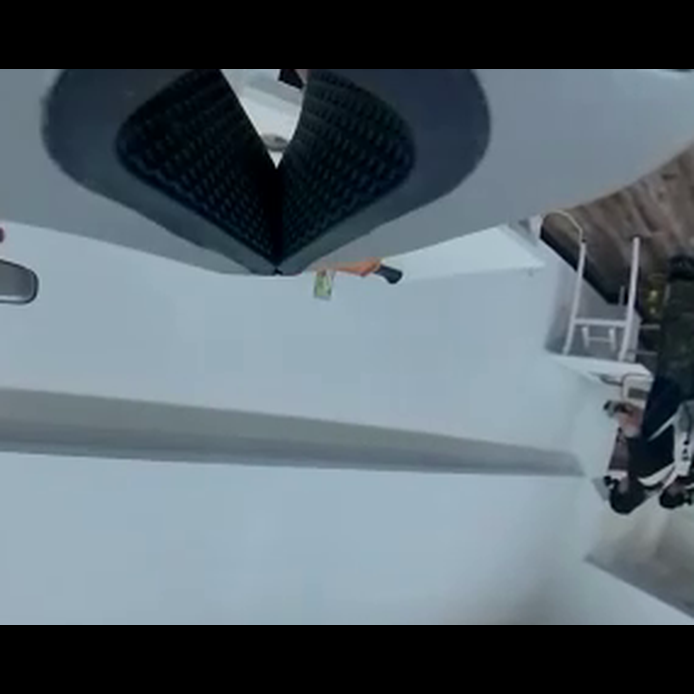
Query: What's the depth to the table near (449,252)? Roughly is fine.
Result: 1.0 m.
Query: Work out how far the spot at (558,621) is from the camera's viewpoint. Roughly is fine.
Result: 2.3 m.
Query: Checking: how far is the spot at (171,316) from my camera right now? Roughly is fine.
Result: 1.1 m.
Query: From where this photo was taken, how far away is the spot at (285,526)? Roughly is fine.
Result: 1.2 m.
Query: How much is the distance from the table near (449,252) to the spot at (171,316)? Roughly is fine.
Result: 0.8 m.
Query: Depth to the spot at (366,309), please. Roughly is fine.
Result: 1.5 m.
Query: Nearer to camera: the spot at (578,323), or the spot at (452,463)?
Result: The spot at (452,463).
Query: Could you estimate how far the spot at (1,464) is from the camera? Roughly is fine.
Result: 0.7 m.
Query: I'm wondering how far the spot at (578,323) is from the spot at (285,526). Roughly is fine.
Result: 2.0 m.
